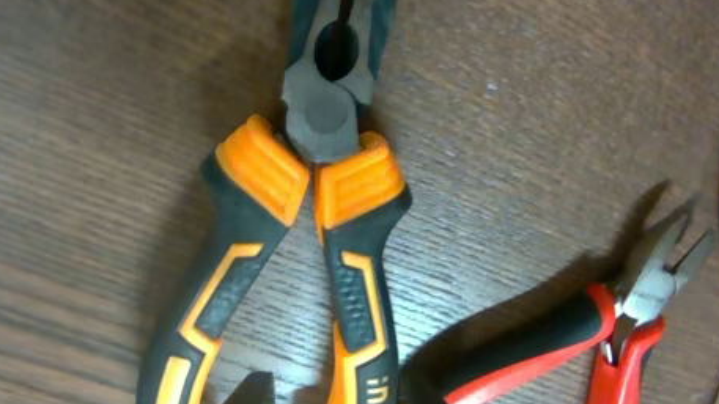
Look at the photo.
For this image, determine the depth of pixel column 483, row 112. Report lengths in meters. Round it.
Approximately 0.12 meters.

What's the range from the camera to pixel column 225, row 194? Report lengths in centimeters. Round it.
I'd say 10 centimeters.

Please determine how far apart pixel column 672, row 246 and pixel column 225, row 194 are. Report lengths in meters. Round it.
0.12 meters or so.

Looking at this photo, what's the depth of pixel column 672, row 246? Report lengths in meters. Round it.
Roughly 0.14 meters.

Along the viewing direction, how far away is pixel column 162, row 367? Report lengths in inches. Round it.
Close to 5 inches.

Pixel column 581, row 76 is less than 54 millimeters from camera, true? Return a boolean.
False

